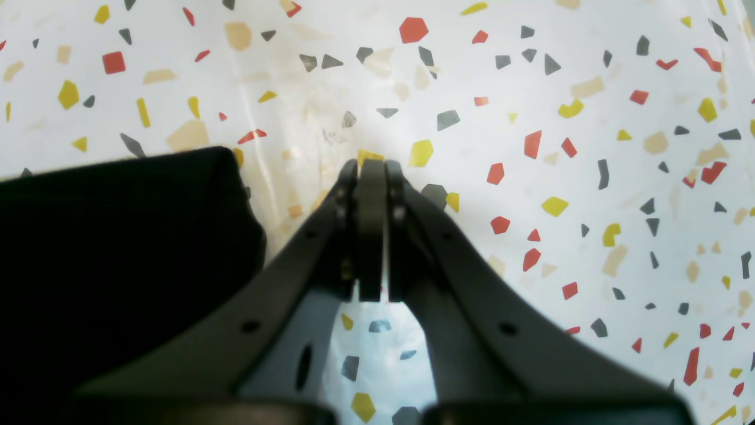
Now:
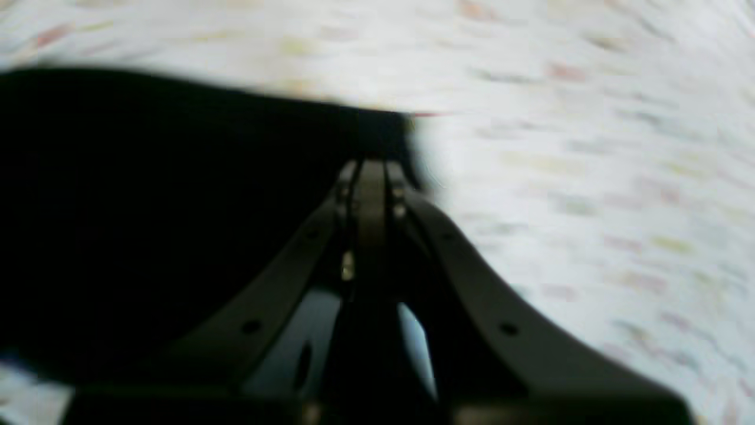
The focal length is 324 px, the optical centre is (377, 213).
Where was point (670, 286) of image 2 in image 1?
[617, 264]
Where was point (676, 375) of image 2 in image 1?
[646, 363]
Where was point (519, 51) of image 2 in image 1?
[361, 33]
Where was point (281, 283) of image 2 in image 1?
on the gripper
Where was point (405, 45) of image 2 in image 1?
[214, 67]
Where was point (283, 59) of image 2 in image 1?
[67, 130]
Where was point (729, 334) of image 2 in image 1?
[701, 299]
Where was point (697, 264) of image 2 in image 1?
[644, 229]
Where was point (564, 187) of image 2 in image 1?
[461, 184]
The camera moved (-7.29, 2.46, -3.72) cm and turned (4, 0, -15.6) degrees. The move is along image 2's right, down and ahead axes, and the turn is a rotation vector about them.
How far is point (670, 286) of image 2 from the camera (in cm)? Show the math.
Match in image 1: (617, 264)
Lens distortion: small
Without the rotation = (617, 264) rotated by (-4, 0, 15.6) degrees = (596, 352)
Shift in x = 596 − 670 = -74 px
Pixels from centre = 596 − 377 = 219 px
Depth = (focal length × move right − pixels from centre × move ahead) / shift = (324 × (-7.29) − 219 × (-3.72)) / (-74) = (-2361.96 − (-814.68)) / (-74) = -1547.28 / (-74) = 20.9 cm
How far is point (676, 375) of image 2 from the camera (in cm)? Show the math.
Match in image 1: (646, 363)
Lens distortion: small
Without the rotation = (646, 363) rotated by (-4, 0, 15.6) degrees = (602, 462)
Shift in y = 462 − 375 = 87 px
Pixels from centre = 462 − 213 = 249 px
Depth = (focal length × move down − pixels from centre × move ahead) / shift = (324 × 2.46 − 249 × (-3.72)) / 87 = (797.04 − (-926.28)) / 87 = 1723.32 / 87 = 19.8 cm
